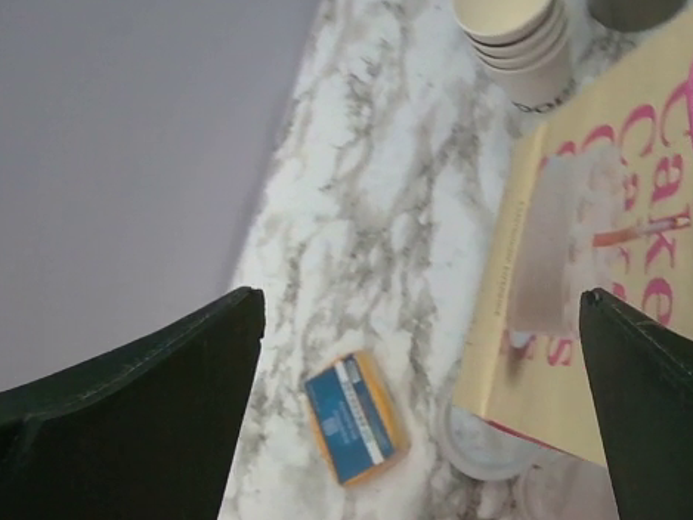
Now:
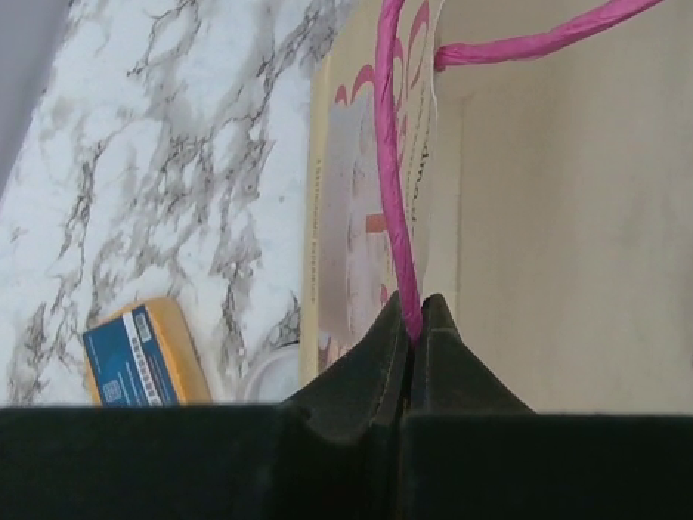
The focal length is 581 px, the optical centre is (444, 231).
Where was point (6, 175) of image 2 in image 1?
[232, 276]
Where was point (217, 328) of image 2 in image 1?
[406, 372]
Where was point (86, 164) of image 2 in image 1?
[293, 260]
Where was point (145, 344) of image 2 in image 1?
[356, 385]
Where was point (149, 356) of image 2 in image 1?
[360, 394]
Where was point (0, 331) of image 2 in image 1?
hidden
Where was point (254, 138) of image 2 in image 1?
[423, 221]
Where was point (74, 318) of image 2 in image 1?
[289, 379]
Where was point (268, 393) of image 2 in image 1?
[457, 420]
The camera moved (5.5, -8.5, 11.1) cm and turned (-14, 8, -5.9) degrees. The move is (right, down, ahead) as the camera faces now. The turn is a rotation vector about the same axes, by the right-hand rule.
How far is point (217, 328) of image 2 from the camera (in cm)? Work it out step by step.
Match in image 1: (406, 372)
Lens distortion: small
With the camera's turn undone = (406, 372) rotated by (14, -8, 5.9) degrees = (318, 220)
Disparity in y = 220 − 328 = -108 px
Pixels from centre = 220 − 231 = -11 px
Depth = (focal length × move down − pixels from centre × move ahead) / disparity = (581 × (-8.5) − (-11) × 11.1) / (-108) = (-4938.5 − (-122.1)) / (-108) = -4816.4 / (-108) = 44.6 cm
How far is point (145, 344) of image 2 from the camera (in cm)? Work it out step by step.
Match in image 1: (356, 385)
Lens distortion: small
With the camera's turn undone = (356, 385) rotated by (14, -8, 5.9) degrees = (266, 228)
Disparity in x = 266 − 145 = 121 px
Pixels from centre = 266 − 444 = -178 px
Depth = (focal length × move right − pixels from centre × move ahead) / disparity = (581 × 5.5 − (-178) × 11.1) / 121 = (3195.5 − (-1975.8)) / 121 = 5171.3 / 121 = 42.7 cm
